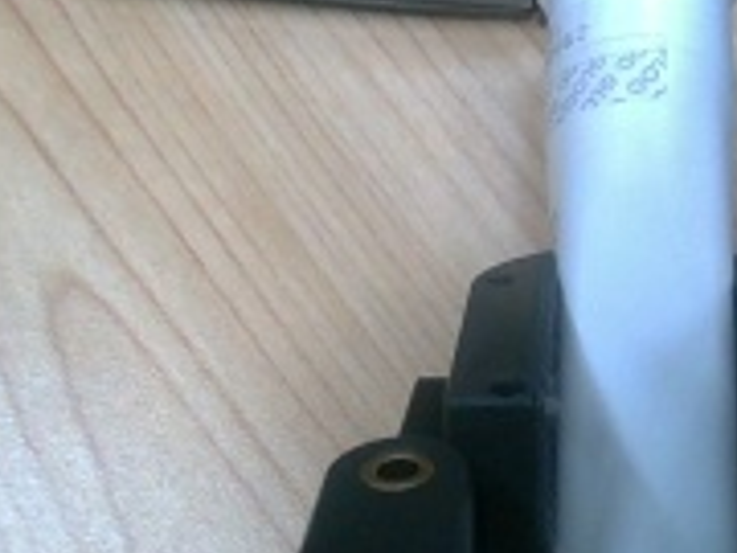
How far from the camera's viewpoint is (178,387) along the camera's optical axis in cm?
11.6

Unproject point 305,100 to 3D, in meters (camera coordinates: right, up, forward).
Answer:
(-0.008, 0.025, 0.130)

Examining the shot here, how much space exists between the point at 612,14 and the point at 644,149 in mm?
15

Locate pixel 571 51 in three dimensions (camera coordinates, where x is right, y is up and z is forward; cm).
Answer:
(2.2, 2.4, 9.4)

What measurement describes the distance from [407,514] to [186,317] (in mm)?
58

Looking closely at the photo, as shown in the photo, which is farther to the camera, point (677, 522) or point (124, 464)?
point (124, 464)

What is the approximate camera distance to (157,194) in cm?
12.6

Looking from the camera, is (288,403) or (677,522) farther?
(288,403)

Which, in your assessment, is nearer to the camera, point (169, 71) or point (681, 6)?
point (681, 6)

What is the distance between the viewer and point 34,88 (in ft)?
0.441

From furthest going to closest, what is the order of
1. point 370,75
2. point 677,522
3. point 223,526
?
point 370,75
point 223,526
point 677,522

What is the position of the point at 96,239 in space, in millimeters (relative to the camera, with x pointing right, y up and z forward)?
(-34, 5, 125)

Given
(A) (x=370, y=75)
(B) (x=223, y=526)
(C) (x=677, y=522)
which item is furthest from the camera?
(A) (x=370, y=75)

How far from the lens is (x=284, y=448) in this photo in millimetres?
112

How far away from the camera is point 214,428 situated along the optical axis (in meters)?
0.113

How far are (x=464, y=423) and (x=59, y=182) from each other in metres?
0.076

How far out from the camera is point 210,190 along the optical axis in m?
0.126

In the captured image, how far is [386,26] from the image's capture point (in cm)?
13.4

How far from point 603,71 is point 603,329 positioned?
2.7cm

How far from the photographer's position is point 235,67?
0.438 ft

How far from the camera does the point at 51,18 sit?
139 millimetres
